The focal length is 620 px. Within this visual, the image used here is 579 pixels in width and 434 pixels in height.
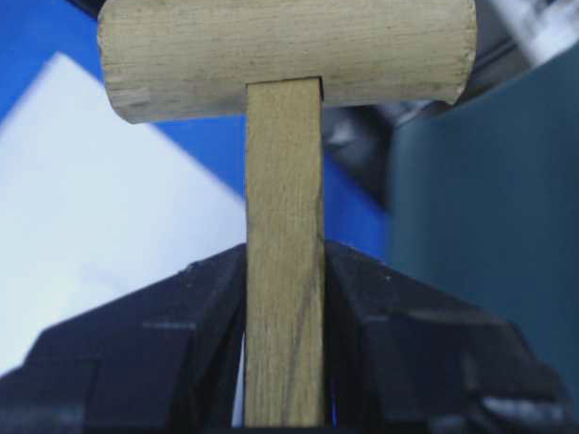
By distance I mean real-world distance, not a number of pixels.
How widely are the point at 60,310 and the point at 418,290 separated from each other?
0.905 ft

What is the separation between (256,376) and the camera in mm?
131

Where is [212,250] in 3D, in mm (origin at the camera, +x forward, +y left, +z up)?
(448, 56, -24)

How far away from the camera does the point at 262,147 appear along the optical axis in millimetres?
147

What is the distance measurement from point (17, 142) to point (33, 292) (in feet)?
0.310

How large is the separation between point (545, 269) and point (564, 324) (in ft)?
0.178

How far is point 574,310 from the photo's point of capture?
1.581ft

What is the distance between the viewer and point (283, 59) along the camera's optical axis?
153 mm

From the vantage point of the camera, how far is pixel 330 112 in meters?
0.655

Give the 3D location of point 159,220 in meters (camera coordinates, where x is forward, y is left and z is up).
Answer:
(0.421, 0.089, -0.003)

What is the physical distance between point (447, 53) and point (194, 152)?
34.9 centimetres

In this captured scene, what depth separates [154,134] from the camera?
0.458m

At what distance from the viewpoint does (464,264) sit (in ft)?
1.887

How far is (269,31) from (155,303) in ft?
0.277

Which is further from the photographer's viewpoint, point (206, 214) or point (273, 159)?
point (206, 214)

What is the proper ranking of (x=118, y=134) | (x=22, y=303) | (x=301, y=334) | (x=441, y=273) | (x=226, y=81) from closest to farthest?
(x=301, y=334)
(x=226, y=81)
(x=22, y=303)
(x=118, y=134)
(x=441, y=273)

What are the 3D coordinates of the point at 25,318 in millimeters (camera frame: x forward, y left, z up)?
(317, 137, -52)

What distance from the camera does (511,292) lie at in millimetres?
529

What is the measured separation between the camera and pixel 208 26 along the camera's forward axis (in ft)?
0.502

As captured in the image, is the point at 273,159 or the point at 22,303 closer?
the point at 273,159

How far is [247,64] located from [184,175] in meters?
0.315

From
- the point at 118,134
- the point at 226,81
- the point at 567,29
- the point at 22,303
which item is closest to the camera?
the point at 226,81

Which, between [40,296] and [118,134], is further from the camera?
[118,134]
